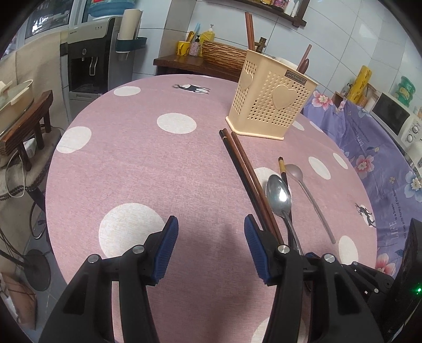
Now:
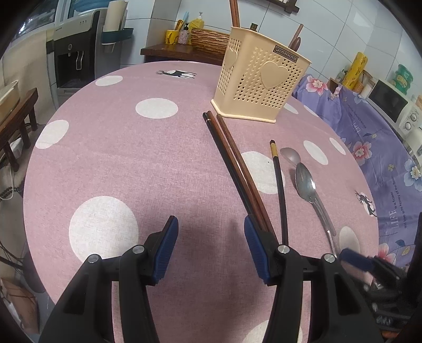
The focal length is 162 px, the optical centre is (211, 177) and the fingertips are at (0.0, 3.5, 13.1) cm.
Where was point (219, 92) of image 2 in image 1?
[234, 111]
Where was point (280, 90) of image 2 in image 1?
[289, 111]
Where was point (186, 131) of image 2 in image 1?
[205, 147]
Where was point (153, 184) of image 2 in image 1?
[179, 194]
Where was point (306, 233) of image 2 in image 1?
[309, 240]
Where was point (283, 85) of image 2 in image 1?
[292, 106]
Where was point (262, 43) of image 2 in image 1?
[275, 68]
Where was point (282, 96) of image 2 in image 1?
[291, 115]
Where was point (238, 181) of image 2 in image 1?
[252, 193]
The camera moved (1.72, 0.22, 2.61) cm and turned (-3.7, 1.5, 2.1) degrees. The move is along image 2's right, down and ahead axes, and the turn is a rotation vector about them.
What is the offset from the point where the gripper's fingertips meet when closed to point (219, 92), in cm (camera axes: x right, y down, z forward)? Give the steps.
Same point in image 1: (234, 111)
Lens distortion: too large to triangulate
Estimated depth ≈ 25.6 cm
Right of the camera ≈ 1.5 cm
Down from the camera ≈ -14.8 cm
From the fingertips = (right, down, depth) − fingertips = (1.5, -14.8, 25.6) − (0.0, 3.5, 13.1) = (1.5, -18.3, 12.5) cm
If I closed now, would that point be between the fingertips? no
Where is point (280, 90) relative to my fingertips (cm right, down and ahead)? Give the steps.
Same point in image 1: (289, 111)
Lens distortion: too large to triangulate
Estimated depth ≈ 24.2 cm
Right of the camera ≈ 12.3 cm
Down from the camera ≈ -15.5 cm
From the fingertips = (right, down, depth) − fingertips = (12.3, -15.5, 24.2) − (0.0, 3.5, 13.1) = (12.3, -19.0, 11.1) cm
If I closed now, would that point be between the fingertips? no
